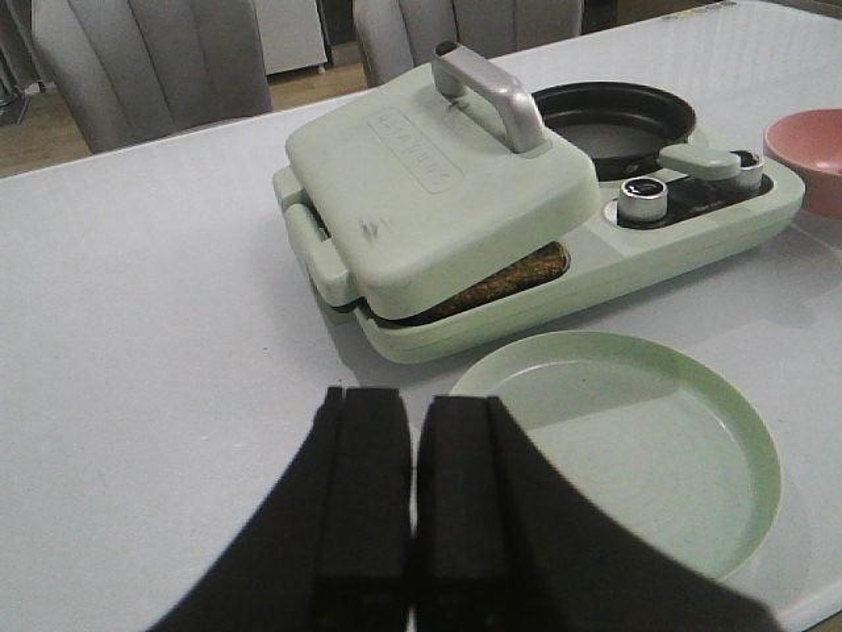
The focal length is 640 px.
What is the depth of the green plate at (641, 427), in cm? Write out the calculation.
True span ~ 17.2 cm
Edge pixels: (526, 338), (770, 526)
Span in pixels = sqrt((770 - 526)**2 + (526 - 338)**2) = 308 px
Distance from the camera = focal length * true span / span in pixels = 640 * 17.2 / 308 = 35.7 cm
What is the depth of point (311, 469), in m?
0.088
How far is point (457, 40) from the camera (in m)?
1.418
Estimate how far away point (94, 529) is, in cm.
37.5
